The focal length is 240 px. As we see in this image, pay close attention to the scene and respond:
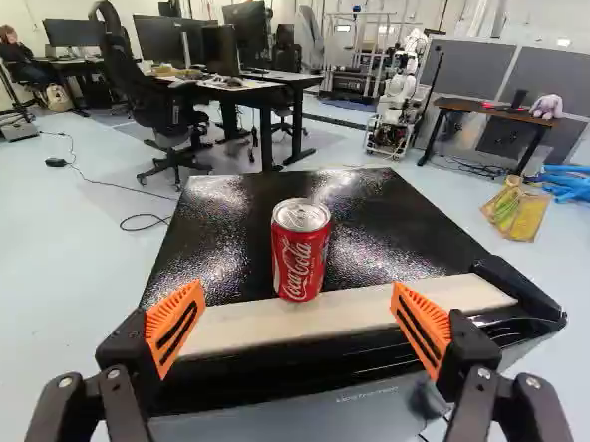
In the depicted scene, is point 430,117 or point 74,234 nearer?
point 74,234

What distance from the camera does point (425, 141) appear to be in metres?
3.150

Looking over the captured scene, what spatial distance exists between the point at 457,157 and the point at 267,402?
367.5 cm

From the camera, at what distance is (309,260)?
22.2 centimetres

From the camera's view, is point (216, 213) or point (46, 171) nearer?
point (216, 213)

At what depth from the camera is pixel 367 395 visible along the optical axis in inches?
9.67

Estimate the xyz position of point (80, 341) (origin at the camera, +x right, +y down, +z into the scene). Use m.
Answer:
(-0.909, 0.513, 0.959)

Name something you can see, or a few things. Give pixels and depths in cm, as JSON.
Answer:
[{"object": "yellow bag", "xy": [515, 211], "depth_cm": 167.0}, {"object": "red drink can", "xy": [301, 255], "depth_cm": 21.8}]

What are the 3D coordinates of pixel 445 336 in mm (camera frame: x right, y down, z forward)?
(78, 60, 118)

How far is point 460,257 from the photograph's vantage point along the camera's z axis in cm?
33.6

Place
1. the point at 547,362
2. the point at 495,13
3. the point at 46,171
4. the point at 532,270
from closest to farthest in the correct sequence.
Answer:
1. the point at 547,362
2. the point at 532,270
3. the point at 46,171
4. the point at 495,13

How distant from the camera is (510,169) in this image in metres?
2.769

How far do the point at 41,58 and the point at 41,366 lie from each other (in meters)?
5.275

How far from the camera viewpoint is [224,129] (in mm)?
3317

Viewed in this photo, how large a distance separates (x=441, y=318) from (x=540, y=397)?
50mm

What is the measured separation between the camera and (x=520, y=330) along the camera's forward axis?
25.4cm

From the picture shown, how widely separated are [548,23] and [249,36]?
6924mm

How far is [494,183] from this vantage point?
8.166 feet
